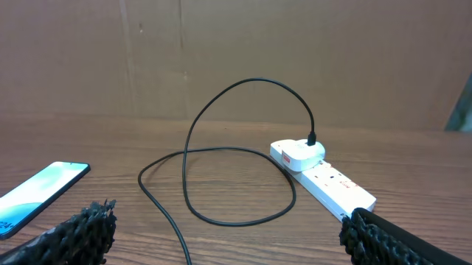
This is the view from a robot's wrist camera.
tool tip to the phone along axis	195 mm.
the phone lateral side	Left.
